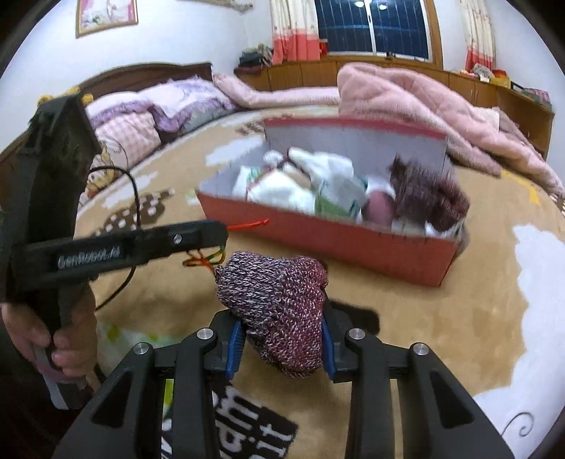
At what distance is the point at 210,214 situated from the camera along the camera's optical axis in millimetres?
256

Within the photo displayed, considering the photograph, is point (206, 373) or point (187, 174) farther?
point (187, 174)

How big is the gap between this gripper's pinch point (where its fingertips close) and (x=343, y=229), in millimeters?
68

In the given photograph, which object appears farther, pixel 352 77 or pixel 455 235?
pixel 352 77

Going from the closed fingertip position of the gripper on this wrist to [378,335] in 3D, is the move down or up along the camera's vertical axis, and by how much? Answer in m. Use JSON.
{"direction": "down", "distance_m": 0.032}

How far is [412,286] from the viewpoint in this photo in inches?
5.98

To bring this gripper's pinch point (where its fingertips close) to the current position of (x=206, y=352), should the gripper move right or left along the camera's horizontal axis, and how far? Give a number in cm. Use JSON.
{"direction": "left", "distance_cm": 3.0}

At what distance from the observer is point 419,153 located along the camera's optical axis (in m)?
0.219

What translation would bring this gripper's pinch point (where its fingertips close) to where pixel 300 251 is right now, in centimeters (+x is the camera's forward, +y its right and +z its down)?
(7.6, 1.6, -2.3)

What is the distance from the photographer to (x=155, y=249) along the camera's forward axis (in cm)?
10.5

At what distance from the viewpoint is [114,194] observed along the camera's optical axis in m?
0.508

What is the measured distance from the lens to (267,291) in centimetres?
8.6

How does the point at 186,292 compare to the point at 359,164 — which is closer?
the point at 186,292

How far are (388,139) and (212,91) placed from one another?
1145 millimetres

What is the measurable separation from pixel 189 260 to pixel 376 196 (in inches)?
6.90

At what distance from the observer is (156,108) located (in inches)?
28.01

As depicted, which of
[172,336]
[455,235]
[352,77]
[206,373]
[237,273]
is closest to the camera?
[206,373]

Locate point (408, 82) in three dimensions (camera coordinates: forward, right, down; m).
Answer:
(0.344, 0.293, -0.361)

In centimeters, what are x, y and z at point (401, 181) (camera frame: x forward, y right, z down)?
(15.3, 9.5, -4.5)

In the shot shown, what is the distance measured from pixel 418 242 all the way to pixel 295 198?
0.126m

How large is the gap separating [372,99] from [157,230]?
435mm

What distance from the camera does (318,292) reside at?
3.83 inches

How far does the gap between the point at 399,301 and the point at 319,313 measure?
0.307ft

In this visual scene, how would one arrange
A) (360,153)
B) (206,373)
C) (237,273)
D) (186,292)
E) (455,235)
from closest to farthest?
(206,373)
(237,273)
(455,235)
(186,292)
(360,153)

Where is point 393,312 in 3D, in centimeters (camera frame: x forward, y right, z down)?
(14.1, 8.3, 5.6)

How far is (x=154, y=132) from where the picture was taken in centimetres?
73.6

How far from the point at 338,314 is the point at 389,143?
0.240 m
